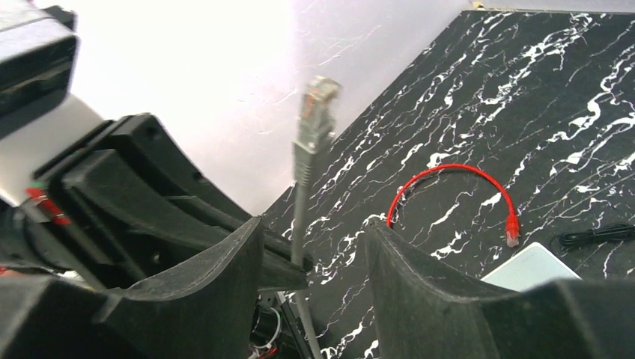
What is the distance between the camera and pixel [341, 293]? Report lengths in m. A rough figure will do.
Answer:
Depth: 0.51 metres.
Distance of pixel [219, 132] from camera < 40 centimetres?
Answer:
no
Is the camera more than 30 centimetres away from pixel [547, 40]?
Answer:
yes
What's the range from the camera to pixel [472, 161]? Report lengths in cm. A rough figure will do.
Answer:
Depth: 51 centimetres.
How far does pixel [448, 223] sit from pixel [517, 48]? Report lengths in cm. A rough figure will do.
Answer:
Straight line: 36 centimetres.
